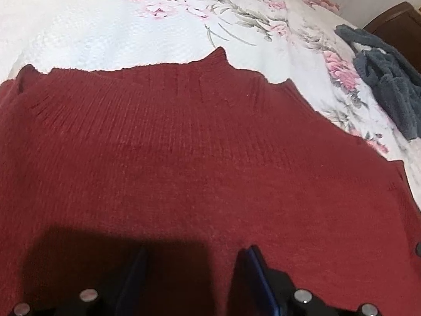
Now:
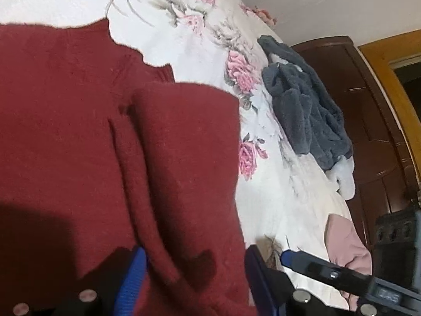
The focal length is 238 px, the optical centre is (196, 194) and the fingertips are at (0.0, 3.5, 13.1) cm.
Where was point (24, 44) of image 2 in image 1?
[161, 83]
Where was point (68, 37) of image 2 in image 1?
[197, 70]
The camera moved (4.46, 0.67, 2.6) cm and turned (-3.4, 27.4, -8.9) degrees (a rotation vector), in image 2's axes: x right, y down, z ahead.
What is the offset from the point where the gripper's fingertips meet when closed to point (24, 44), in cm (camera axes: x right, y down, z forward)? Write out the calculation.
In image 1: (161, 83)
Lens distortion: too large to triangulate
Depth ≈ 12.7 cm
Right of the camera ≈ -14.3 cm
Down from the camera ≈ -12.5 cm
From the fingertips = (right, down, depth) − fingertips = (-14.3, -12.5, 12.7) − (0.0, 3.5, 13.1) = (-14.3, -16.0, -0.4) cm
Would the fingertips close on that exact spot? no
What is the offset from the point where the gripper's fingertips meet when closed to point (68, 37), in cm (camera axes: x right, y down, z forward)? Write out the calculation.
In image 1: (197, 70)
Lens distortion: too large to triangulate
Depth ≈ 16.4 cm
Right of the camera ≈ -12.2 cm
Down from the camera ≈ -15.0 cm
From the fingertips = (right, down, depth) − fingertips = (-12.2, -15.0, 16.4) − (0.0, 3.5, 13.1) = (-12.2, -18.5, 3.3) cm
Would the fingertips close on that exact spot? no
